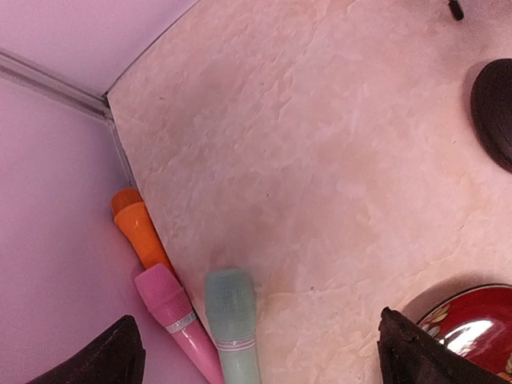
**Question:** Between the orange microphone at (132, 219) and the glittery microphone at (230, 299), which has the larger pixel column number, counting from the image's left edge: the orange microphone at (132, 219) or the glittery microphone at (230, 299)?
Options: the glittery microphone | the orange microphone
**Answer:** the glittery microphone

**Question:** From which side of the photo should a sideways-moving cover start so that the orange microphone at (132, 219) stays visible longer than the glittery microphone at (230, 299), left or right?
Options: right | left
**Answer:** right

